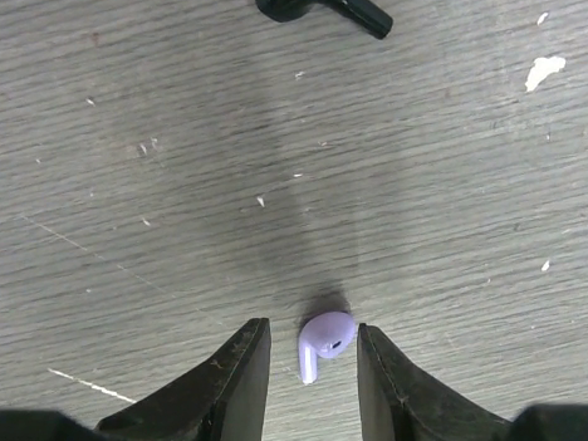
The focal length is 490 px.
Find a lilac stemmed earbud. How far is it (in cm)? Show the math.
Position in the image: (327, 334)
Endpoints: (304, 328), (334, 356)
Size in the image = sqrt((334 - 304)^2 + (356 - 328)^2) = 41 px
True size: about 1.4 cm
Distance from the camera = focal length * true size / size in the image = 490 * 1.4 / 41 = 16.7 cm
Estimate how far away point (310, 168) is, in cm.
13.9
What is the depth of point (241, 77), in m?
0.124
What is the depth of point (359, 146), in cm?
13.6
